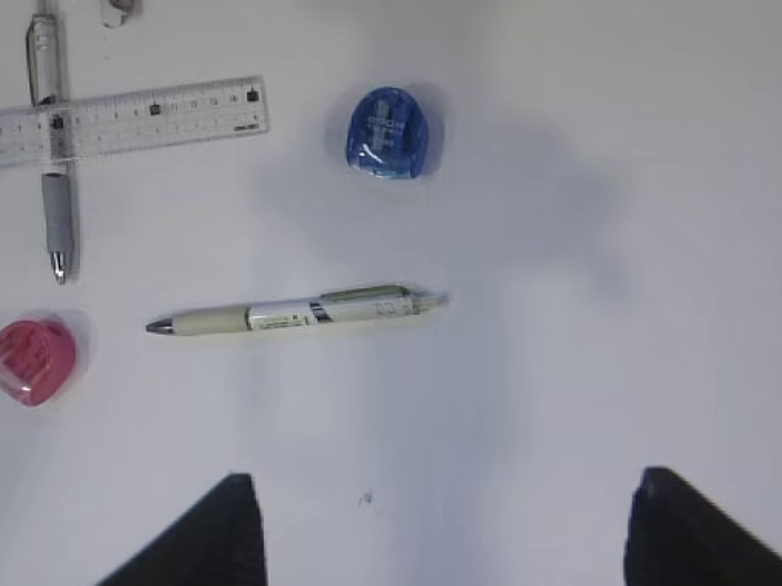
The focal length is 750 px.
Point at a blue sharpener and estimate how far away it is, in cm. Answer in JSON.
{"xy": [386, 131], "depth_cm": 35.4}
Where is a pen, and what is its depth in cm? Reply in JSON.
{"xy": [298, 315], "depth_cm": 36.7}
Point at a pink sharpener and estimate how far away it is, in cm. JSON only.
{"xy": [28, 358], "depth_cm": 37.8}
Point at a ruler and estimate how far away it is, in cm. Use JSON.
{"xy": [113, 122], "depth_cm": 39.1}
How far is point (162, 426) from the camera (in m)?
0.387
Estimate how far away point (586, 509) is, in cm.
35.6
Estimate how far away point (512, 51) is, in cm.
36.5
